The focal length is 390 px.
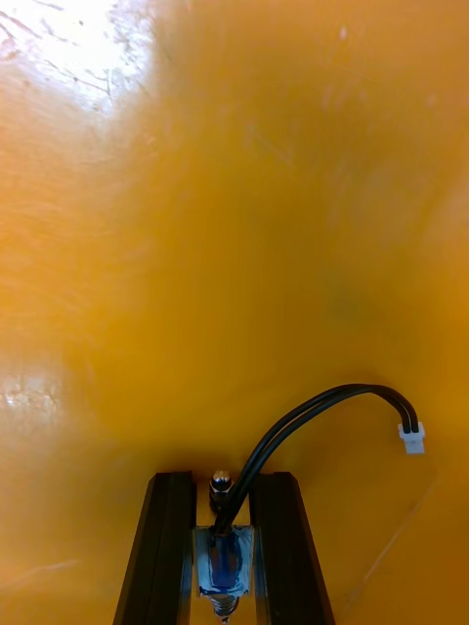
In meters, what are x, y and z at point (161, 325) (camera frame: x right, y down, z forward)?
(-0.014, 0.005, 0.084)

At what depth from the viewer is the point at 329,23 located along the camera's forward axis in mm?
65

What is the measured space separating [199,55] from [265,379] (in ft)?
0.222

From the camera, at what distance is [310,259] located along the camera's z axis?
81 mm

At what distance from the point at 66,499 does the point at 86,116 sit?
9.3 centimetres

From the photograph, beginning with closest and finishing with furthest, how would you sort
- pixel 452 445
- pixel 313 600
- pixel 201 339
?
1. pixel 313 600
2. pixel 201 339
3. pixel 452 445

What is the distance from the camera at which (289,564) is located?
0.073 metres

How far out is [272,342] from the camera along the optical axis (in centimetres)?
8.8

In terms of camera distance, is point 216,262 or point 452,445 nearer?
point 216,262

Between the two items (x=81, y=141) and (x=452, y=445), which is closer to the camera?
(x=81, y=141)

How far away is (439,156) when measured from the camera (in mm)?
76

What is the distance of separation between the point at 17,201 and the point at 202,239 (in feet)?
0.116

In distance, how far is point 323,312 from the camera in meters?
0.087

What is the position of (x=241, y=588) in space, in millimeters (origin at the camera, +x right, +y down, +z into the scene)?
(4, 71, 94)

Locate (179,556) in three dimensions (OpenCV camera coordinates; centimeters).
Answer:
(-0.9, 5.0, 7.5)

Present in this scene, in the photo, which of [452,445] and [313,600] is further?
[452,445]

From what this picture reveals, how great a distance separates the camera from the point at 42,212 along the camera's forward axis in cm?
7.2

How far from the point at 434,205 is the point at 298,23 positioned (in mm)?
44

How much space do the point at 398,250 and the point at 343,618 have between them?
135 mm

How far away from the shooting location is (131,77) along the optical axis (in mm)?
65

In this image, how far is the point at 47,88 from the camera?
6.4 centimetres

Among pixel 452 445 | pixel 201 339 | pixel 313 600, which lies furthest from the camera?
pixel 452 445

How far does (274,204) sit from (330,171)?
0.50 inches
